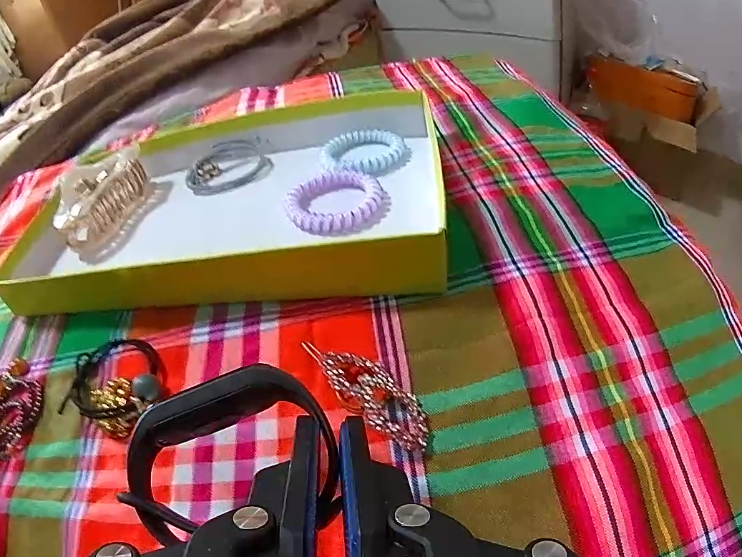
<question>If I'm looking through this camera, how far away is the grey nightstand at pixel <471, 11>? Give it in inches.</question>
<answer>Estimated at 25.8in.</answer>
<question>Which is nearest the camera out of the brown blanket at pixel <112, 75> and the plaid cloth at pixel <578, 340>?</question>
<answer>Going with the plaid cloth.</answer>
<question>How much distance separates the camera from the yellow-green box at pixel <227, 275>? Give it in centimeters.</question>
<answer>Roughly 19.0cm.</answer>
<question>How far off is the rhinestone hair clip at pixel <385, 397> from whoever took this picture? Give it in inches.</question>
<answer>Approximately 6.1in.</answer>
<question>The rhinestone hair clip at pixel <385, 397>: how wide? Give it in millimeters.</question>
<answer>Best guess: 20mm.</answer>
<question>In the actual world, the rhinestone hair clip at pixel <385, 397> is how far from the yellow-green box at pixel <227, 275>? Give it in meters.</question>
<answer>About 0.087m, straight-line.</answer>
